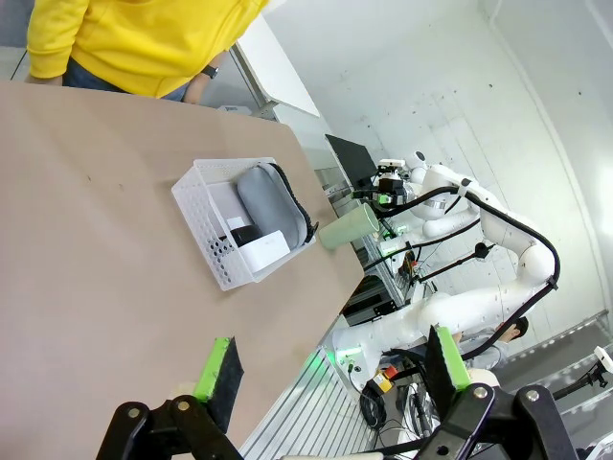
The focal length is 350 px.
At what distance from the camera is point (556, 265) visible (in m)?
0.745

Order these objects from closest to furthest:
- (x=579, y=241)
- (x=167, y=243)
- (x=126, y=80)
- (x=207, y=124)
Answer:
(x=167, y=243) → (x=126, y=80) → (x=207, y=124) → (x=579, y=241)

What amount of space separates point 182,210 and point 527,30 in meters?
2.756

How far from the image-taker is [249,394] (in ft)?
1.628

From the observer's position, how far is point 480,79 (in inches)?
95.69

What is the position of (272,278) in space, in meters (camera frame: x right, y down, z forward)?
(-0.068, 0.087, 0.694)

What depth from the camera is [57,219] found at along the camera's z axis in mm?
344

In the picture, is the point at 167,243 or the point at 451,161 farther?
the point at 451,161

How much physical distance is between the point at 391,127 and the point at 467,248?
1.225 metres

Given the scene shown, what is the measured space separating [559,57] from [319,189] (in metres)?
2.205

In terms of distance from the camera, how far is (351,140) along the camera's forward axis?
3.002 m

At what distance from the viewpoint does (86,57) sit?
52.1 cm

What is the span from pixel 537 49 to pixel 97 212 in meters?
2.904

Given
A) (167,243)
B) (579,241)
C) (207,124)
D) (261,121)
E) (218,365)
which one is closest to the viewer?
(218,365)

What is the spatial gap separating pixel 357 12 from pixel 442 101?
3.378 ft

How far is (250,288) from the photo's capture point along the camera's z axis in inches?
24.43

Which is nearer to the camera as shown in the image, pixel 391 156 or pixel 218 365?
pixel 218 365

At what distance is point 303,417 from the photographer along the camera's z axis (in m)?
0.783

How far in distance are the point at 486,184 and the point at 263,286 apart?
2572 millimetres

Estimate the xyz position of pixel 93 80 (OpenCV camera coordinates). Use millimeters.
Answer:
(-435, -317, 568)

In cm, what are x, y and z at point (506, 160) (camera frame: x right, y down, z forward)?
(165.2, -61.7, 250.6)

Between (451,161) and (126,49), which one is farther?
(451,161)

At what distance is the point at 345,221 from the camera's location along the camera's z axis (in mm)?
968
